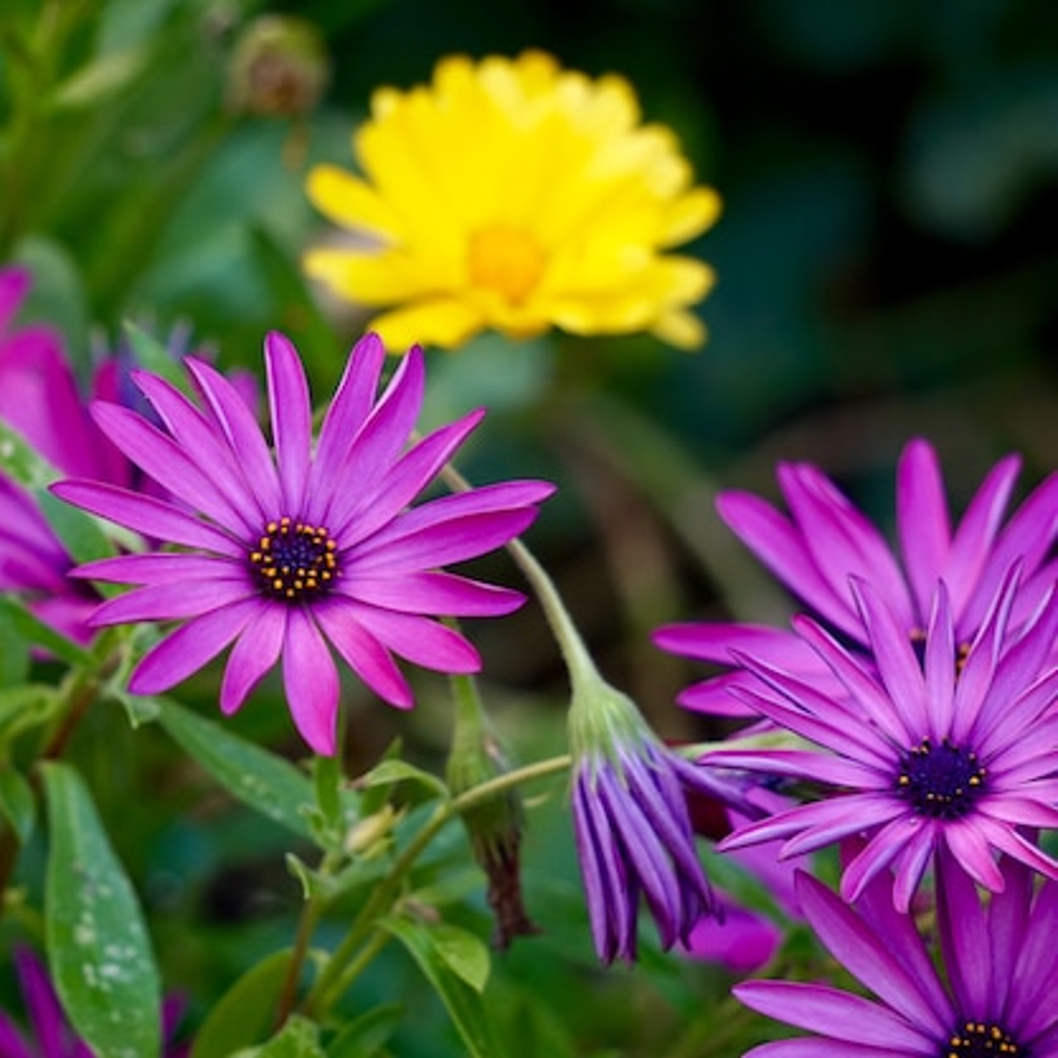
Distance of the green stem seen at (x=402, y=871) from the lens (centimeters)?
=> ~37.5 cm.
Distance of the unopened flower bud seen at (x=490, y=818) from the lens (centimeters)?
=> ~37.2 cm.
Distance of the purple daisy flower seen at (x=300, y=534) from the lens (centimeters)?
=> ~36.5 cm.
Let's figure out how wide the purple daisy flower seen at (x=300, y=534) is. In centimeters, please.
=> ~5.4 cm.
Width of the green stem seen at (x=402, y=871) please. In centimeters, please.
=> ~0.2 cm.
